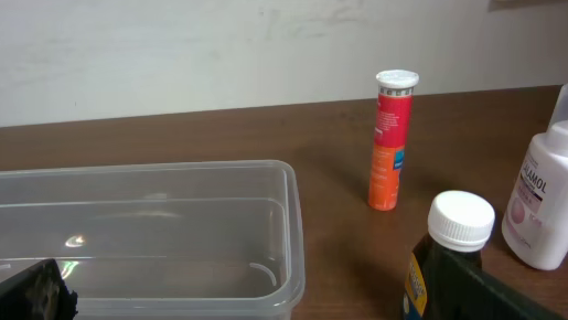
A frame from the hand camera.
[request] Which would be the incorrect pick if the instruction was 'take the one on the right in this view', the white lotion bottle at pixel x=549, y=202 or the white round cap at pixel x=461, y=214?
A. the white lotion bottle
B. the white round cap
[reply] B
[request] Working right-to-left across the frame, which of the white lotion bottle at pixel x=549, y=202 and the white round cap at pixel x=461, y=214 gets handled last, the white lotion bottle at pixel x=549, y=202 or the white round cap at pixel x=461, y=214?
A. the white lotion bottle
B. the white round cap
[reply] B
